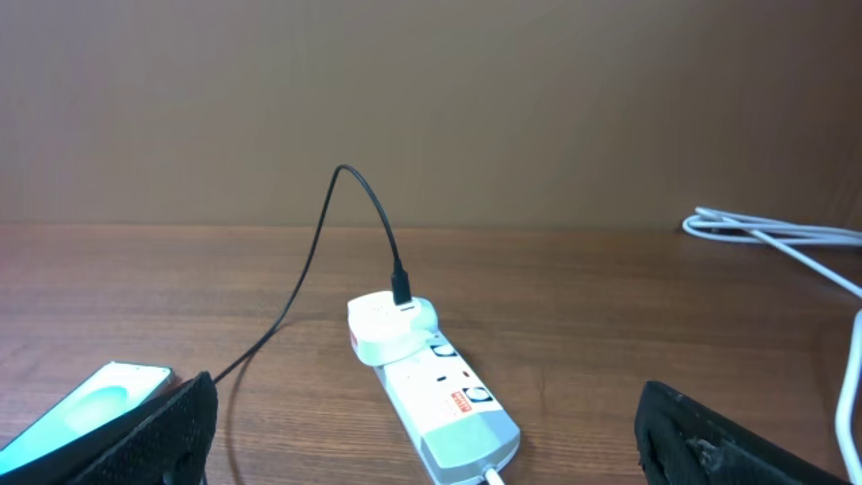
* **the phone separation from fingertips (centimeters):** 36.3
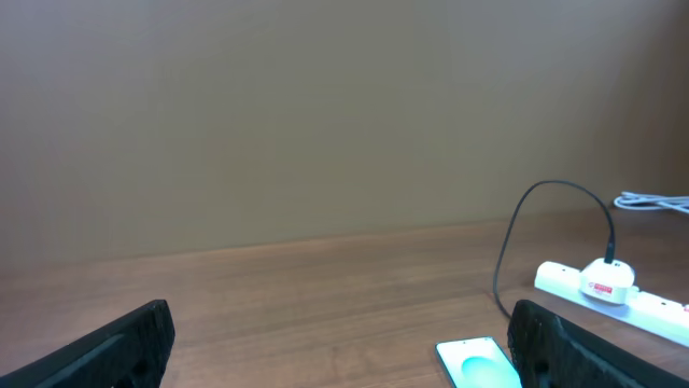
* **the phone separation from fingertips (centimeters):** 32.8
